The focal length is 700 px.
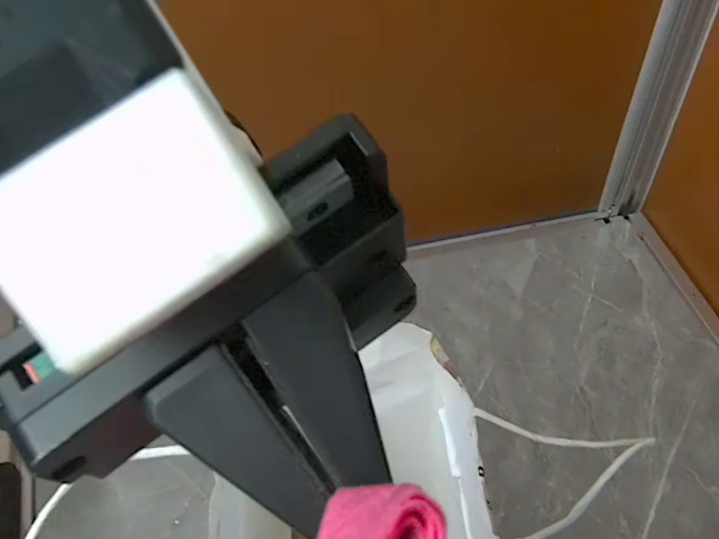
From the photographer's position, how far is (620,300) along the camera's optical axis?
2.575ft

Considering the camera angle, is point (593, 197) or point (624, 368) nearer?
point (624, 368)

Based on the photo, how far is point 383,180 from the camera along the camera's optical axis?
0.180 metres

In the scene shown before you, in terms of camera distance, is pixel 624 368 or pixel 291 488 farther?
pixel 624 368

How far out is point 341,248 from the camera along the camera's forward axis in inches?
7.57

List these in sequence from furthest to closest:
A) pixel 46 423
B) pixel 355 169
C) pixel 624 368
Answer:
pixel 624 368 > pixel 355 169 > pixel 46 423

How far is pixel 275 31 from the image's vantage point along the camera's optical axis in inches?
27.06

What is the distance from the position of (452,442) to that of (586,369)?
1.187ft

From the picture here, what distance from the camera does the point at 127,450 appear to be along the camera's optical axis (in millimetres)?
170

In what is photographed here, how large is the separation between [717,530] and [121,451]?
1.977ft

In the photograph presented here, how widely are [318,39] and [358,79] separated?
0.059m

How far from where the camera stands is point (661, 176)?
2.879ft

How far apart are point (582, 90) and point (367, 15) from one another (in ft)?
0.914

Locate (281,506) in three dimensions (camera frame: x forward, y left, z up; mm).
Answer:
(149, 16, -48)

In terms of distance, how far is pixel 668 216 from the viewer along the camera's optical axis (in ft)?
2.872

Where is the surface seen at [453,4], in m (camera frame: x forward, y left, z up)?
(0.710, -0.097, 0.239)

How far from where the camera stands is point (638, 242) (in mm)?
854

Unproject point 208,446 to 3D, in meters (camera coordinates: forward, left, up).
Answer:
(0.148, 0.031, -0.035)

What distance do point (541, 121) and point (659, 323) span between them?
26.2 centimetres

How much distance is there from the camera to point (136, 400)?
0.152m

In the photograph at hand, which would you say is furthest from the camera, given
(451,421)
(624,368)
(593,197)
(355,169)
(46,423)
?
(593,197)

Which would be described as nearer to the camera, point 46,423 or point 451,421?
point 46,423

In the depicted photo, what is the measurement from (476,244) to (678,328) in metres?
0.254
